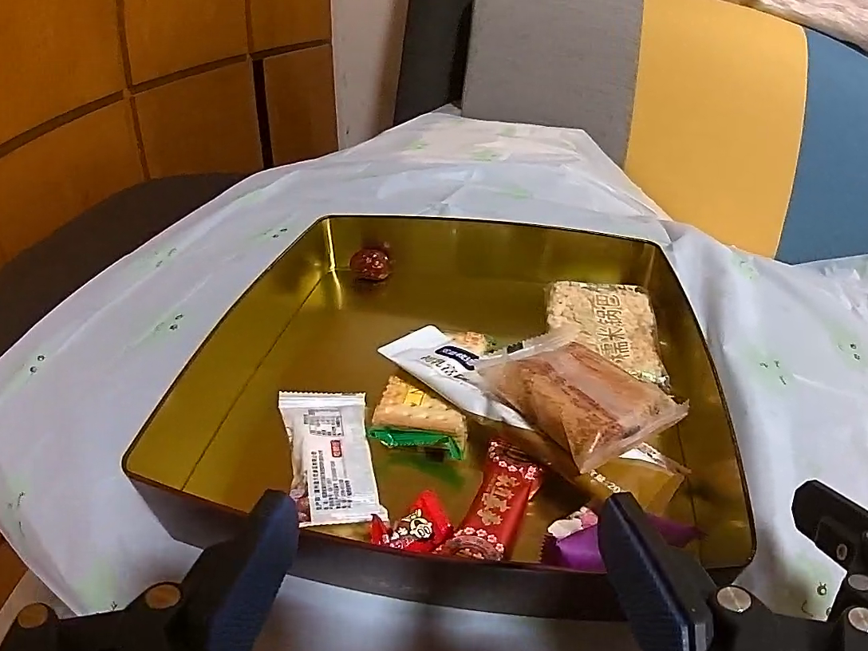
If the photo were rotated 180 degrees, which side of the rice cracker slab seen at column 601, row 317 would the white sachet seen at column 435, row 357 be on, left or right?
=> right
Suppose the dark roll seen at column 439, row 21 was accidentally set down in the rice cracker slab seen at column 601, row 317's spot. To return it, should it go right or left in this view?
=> left
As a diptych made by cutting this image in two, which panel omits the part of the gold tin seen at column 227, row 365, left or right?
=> right
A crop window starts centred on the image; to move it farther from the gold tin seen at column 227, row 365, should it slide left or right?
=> right
